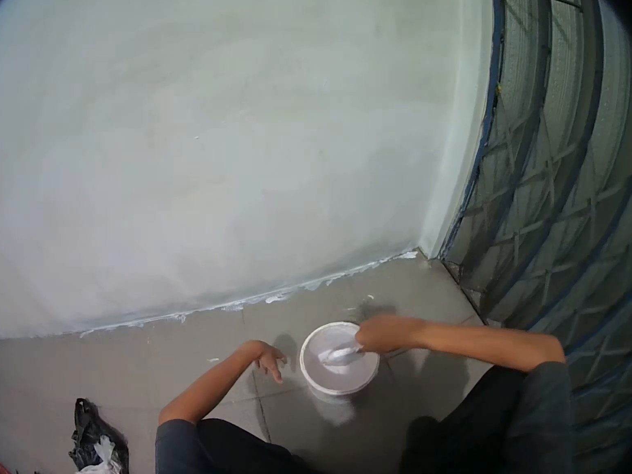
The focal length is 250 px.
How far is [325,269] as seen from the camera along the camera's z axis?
2.960 feet

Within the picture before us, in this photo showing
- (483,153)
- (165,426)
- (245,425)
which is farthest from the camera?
(483,153)

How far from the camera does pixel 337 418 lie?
54.6cm

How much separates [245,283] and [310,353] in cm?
32.2

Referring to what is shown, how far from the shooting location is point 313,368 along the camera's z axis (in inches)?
26.51

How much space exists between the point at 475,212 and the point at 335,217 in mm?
509

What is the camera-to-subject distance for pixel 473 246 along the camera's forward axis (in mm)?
825

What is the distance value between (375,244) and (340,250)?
14.3 cm

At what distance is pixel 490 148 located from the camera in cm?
60.6

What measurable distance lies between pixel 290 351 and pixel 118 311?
64.2 centimetres

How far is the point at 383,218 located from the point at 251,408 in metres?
0.723

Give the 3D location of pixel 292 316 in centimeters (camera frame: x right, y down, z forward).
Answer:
(-7.6, 26.7, 81.1)

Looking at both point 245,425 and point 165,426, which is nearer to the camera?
point 165,426

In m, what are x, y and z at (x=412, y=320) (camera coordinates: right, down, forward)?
(0.149, 0.127, 0.350)

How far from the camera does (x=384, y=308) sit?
32.71 inches

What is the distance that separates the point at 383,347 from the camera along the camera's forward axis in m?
0.374

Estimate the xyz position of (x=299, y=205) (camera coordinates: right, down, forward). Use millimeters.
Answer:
(-46, -84, 682)

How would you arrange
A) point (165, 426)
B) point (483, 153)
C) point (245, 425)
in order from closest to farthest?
1. point (165, 426)
2. point (245, 425)
3. point (483, 153)

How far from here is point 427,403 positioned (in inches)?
21.63

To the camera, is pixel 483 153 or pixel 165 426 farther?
pixel 483 153

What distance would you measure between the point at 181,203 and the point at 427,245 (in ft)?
2.892

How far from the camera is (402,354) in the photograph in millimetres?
676
